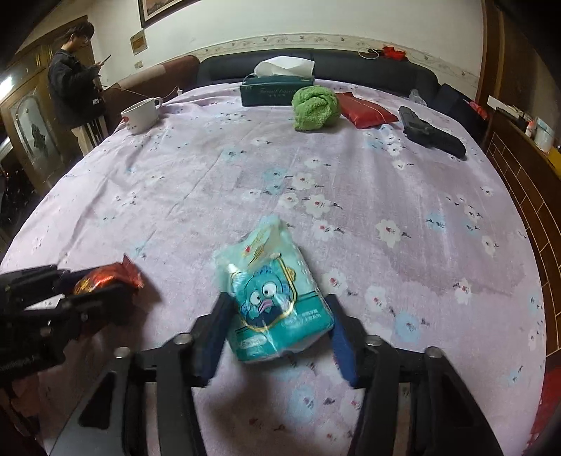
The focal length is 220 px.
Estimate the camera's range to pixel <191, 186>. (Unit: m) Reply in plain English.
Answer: That's 0.211 m.
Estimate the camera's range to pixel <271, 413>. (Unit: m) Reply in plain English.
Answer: That's 0.089 m.
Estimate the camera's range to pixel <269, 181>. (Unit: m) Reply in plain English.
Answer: That's 0.204 m.
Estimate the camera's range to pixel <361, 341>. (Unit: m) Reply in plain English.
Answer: That's 0.076 m.
